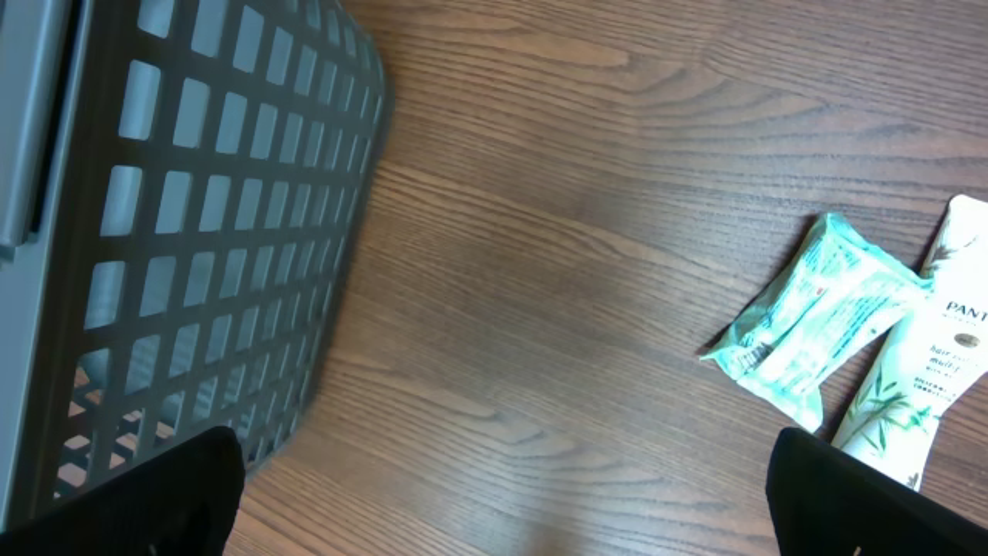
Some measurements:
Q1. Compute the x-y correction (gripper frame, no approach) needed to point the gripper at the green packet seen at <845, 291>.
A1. 8.6 in to the right / 2.8 in down

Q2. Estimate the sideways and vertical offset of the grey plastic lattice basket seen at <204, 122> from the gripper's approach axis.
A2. 4.6 in to the left / 1.6 in up

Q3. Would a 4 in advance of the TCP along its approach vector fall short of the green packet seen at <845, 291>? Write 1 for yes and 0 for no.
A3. 1

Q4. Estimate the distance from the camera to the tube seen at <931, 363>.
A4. About 12.3 in

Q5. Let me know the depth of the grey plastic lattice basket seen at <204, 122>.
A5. About 7.9 in

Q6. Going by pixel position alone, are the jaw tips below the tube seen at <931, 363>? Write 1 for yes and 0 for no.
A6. 1

